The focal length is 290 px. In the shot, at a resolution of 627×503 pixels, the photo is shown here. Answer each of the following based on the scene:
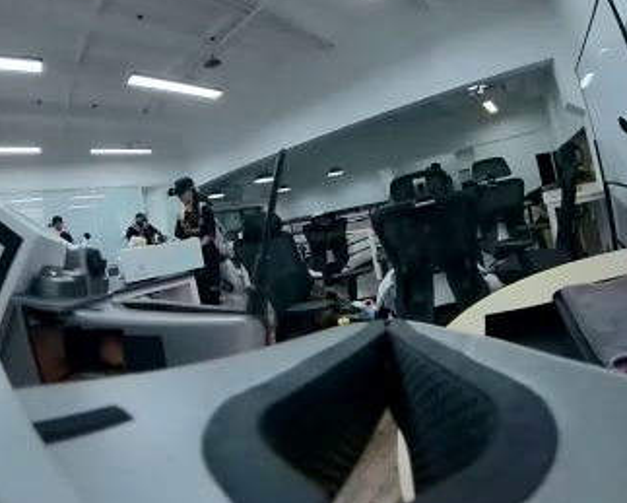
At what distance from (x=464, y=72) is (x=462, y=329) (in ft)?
10.151

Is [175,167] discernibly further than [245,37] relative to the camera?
Yes

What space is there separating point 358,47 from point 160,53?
9.641 ft

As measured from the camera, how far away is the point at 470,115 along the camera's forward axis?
11.539 ft

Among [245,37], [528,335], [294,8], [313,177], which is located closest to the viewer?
[528,335]

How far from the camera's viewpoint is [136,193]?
223.27 inches

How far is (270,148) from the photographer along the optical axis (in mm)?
4764

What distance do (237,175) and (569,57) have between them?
5.259 m

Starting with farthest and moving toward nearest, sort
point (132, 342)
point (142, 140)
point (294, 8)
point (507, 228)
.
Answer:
point (142, 140) > point (294, 8) > point (507, 228) > point (132, 342)

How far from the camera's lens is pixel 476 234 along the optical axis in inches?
50.00

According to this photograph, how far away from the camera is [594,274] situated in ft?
1.697

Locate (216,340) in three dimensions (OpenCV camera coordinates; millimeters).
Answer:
(-51, 47, 158)

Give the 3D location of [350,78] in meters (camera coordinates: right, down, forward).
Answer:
(0.420, -2.312, 3.483)

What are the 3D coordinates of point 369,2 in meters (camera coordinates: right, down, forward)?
(0.541, -2.970, 2.686)

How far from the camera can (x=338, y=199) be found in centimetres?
445.0

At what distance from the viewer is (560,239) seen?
129.1 centimetres

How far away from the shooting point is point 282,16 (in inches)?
114.13

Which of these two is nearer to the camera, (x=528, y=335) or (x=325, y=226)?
(x=528, y=335)

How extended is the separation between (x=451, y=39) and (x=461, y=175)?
6.215 feet

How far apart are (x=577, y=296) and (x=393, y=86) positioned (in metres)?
3.508

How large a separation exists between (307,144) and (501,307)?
14.031 ft

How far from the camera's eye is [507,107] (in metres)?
3.199

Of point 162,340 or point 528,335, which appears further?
point 528,335
